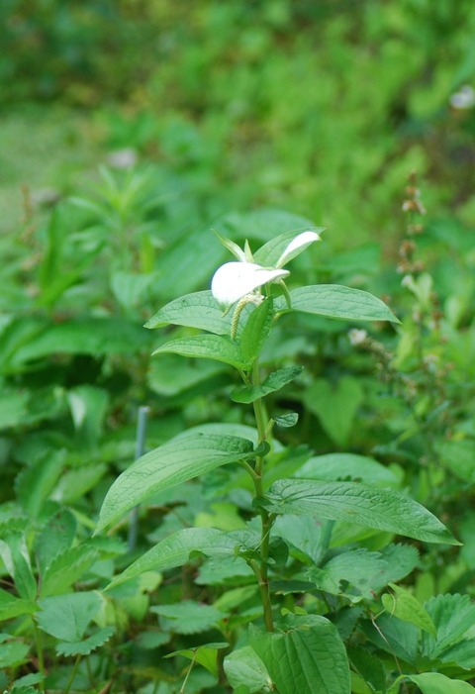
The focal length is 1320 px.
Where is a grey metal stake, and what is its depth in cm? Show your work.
Position in the image: (138, 454)
Edge pixels: (131, 550), (143, 405)
Apparent size = √((143 − 131)² + (550 − 405)²) = 145 px
Real size ≈ 11.9 cm
Distance = focal length × real size ÷ apparent size = 1320 × 11.9 ÷ 145 = 108.3 cm
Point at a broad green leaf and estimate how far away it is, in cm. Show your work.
Position in the image: (357, 507)
Edge pixels: (270, 489), (458, 543)
Apparent size = √((458 − 270)² + (543 − 489)²) = 196 px
Real size ≈ 12.0 cm
Distance = focal length × real size ÷ apparent size = 1320 × 12.0 ÷ 196 = 80.8 cm
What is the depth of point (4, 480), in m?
1.266
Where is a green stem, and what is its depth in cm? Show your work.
Position in the image: (264, 514)
Edge pixels: (256, 361), (268, 631)
Apparent size = √((268 − 256)² + (631 − 361)²) = 270 px
Real size ≈ 17.2 cm
Distance = focal length × real size ÷ apparent size = 1320 × 17.2 ÷ 270 = 84.1 cm
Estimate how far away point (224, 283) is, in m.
0.772
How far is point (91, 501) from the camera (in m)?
1.160
